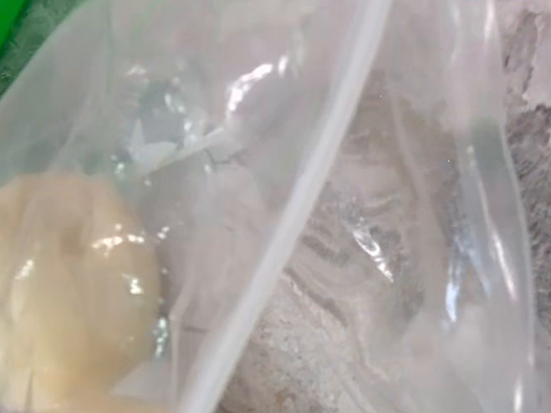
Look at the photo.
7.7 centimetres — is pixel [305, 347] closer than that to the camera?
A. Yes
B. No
B
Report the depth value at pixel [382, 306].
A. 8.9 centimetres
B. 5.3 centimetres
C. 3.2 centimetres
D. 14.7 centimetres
D
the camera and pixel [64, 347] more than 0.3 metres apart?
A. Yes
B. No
B
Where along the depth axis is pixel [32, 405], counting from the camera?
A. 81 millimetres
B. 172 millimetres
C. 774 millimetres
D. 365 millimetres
B
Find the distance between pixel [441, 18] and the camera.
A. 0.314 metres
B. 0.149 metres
B
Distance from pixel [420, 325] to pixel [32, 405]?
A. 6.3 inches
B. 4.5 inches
B
